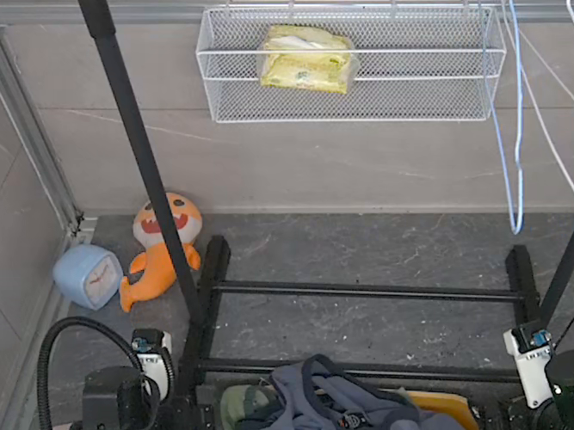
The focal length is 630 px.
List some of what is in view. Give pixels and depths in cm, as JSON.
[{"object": "white wire mesh basket", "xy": [277, 64], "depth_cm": 88.2}, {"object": "yellow tissue pack", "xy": [295, 56], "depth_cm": 87.9}]
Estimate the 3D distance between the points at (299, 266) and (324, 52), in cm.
40.9
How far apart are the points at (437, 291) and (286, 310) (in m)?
0.272
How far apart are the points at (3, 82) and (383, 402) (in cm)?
78.5
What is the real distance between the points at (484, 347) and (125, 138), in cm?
64.6
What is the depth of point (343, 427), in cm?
79.9
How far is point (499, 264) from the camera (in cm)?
115.7
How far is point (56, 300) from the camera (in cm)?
113.3
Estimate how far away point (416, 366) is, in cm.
102.3
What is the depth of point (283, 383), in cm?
88.3
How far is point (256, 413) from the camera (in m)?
0.869
